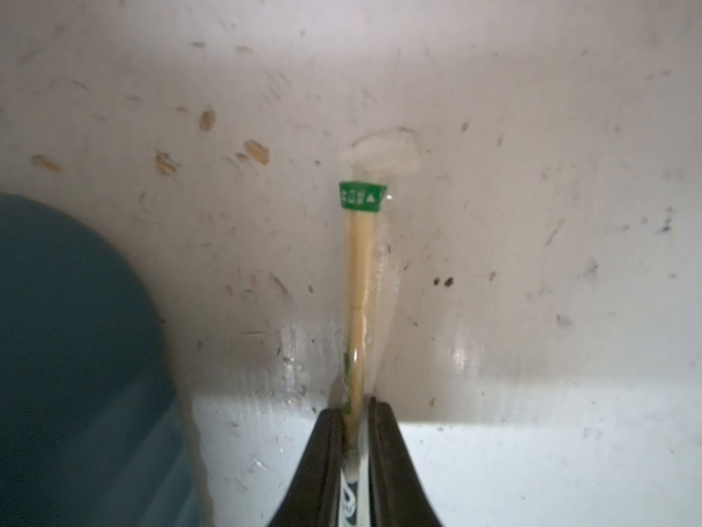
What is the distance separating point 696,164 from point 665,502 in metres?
0.108

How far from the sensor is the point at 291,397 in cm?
9.6

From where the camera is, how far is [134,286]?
77mm

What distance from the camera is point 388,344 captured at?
8.9 centimetres

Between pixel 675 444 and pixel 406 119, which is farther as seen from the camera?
pixel 675 444

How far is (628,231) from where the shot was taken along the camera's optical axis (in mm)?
79

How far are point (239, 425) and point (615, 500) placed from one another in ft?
0.437

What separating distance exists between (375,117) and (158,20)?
0.055 m

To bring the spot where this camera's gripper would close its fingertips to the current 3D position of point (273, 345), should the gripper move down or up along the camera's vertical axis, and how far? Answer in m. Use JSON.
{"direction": "up", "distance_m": 0.026}

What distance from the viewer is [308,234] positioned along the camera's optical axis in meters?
0.081

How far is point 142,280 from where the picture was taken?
0.084m

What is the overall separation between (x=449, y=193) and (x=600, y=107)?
0.129 ft

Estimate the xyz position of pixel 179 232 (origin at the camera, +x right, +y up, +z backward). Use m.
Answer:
(-0.047, 0.008, -0.081)

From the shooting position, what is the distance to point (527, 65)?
69mm

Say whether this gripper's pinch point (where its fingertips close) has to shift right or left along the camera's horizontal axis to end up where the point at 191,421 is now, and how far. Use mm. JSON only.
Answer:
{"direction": "left", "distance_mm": 54}

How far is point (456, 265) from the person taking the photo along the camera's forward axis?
3.25 inches

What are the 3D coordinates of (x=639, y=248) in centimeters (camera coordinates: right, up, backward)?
(7.8, 0.4, -8.0)

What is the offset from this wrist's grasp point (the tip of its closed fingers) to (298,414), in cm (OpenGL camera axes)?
(-1.7, 0.3, -0.2)

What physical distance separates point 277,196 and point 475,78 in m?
0.055

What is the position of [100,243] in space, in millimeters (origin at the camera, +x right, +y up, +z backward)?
(-67, 5, -78)

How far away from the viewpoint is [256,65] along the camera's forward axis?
0.228 feet

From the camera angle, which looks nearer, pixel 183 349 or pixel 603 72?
pixel 603 72

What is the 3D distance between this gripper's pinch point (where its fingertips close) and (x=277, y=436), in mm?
26

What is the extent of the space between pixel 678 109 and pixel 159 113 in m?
0.127
